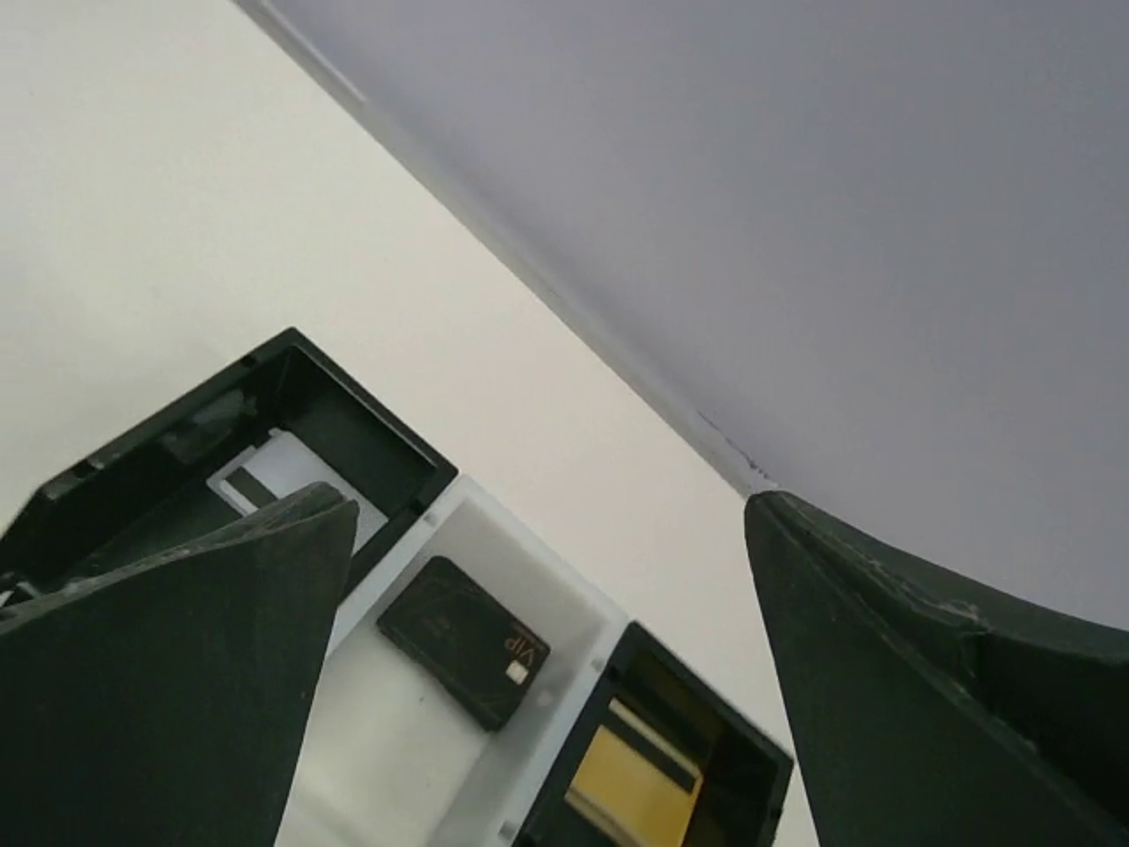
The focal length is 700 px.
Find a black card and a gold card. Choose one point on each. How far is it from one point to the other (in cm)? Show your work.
Black card: pixel (463, 639), depth ≈ 38.7 cm
Gold card: pixel (618, 786), depth ≈ 38.3 cm
Gap across the image ≈ 11.9 cm
Depth gap = 38.7 − 38.3 = 0.4 cm
Total distance = √(gap across the image² + depth gap²) = √(11.9² + 0.4²) = 11.9 cm
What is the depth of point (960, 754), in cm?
7.2
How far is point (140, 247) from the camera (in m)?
0.438
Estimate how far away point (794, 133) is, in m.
0.439
